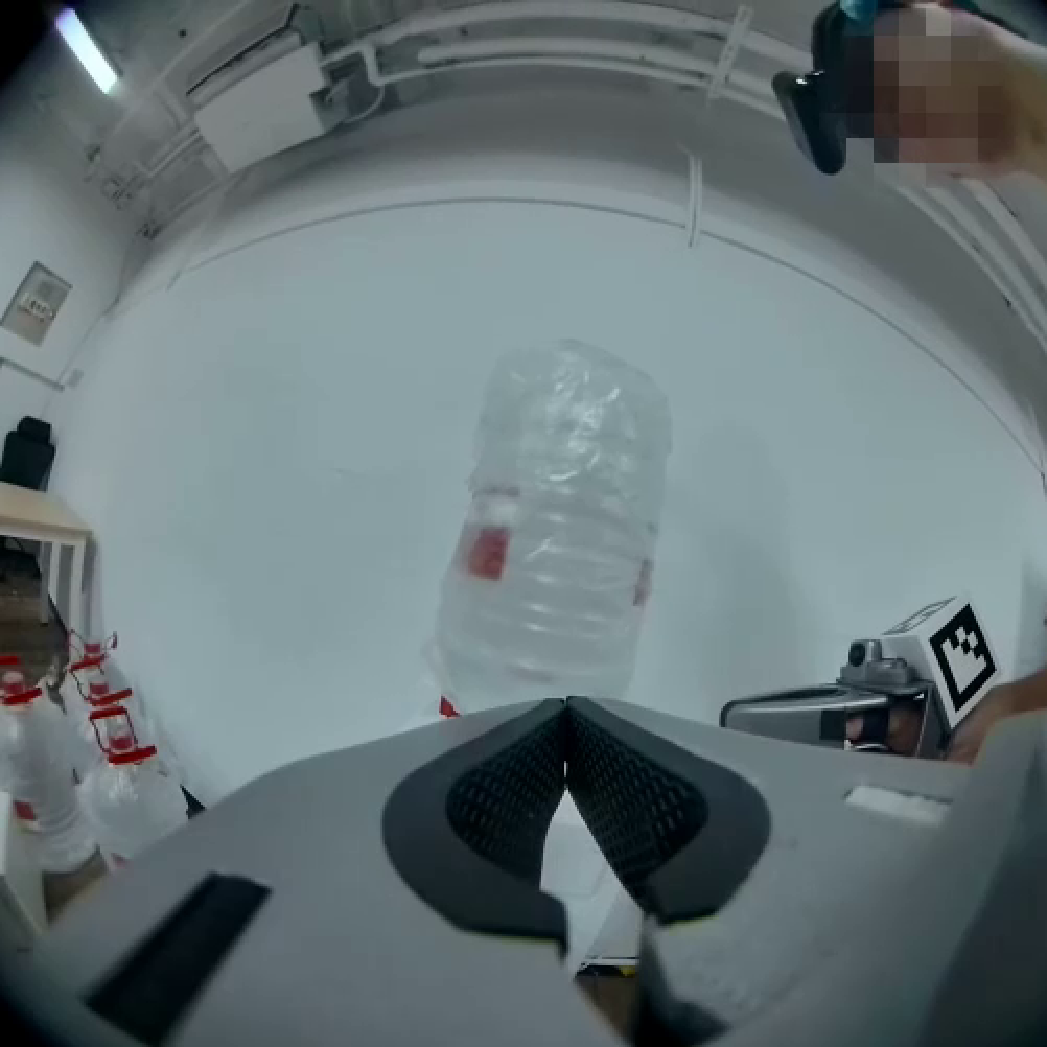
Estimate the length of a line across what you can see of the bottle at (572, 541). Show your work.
Physical span ~ 21.8 cm
Edge pixels: (466, 518), (652, 559)
Apparent span = sqrt((652 - 466)**2 + (559 - 518)**2) = 190 px
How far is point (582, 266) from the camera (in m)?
0.67
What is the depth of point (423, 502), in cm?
58.4
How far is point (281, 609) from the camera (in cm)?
55.0
